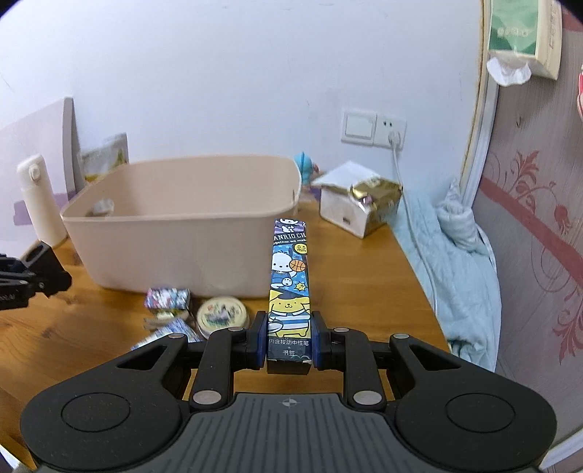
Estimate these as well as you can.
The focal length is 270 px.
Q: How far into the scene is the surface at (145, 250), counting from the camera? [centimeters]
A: 25.2 centimeters
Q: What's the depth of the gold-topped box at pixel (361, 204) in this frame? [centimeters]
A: 41.5 centimeters
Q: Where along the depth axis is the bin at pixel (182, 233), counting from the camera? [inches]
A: 9.4 inches
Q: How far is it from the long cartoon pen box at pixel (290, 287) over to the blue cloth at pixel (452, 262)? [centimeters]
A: 45.2 centimeters
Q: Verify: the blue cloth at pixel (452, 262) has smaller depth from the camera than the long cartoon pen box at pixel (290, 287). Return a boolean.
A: false
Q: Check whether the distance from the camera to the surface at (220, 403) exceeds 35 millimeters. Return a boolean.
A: true
